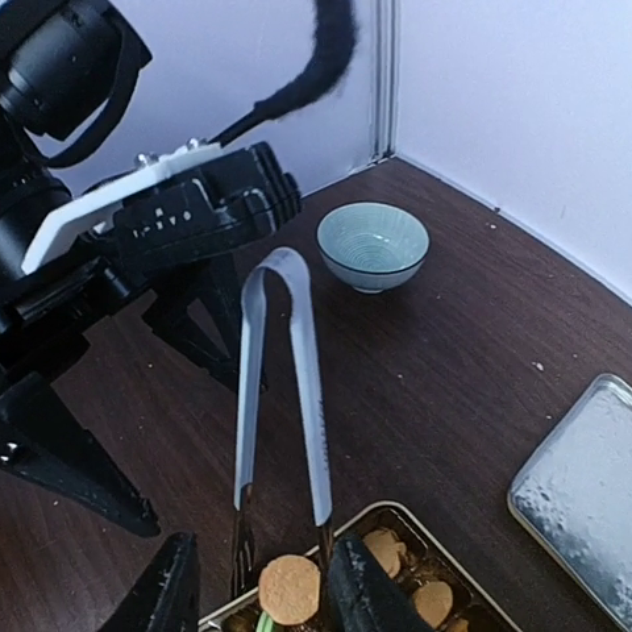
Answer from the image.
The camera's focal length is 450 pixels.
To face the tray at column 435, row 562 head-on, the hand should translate 108 millimetres right and 144 millimetres down.
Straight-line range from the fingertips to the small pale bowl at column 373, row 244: 416 millimetres.
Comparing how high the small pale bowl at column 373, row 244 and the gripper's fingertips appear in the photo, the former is higher.
